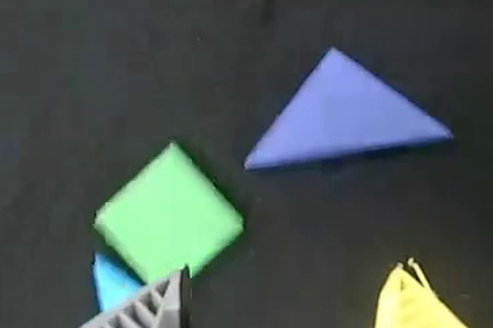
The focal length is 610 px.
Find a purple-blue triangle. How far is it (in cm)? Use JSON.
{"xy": [343, 115], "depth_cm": 20.0}
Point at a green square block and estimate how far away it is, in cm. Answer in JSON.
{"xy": [169, 217], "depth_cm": 19.8}
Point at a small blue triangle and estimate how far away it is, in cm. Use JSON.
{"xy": [116, 278], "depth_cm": 20.1}
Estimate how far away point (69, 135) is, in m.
0.204
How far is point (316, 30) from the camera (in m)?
0.202
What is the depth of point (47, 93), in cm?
20.6
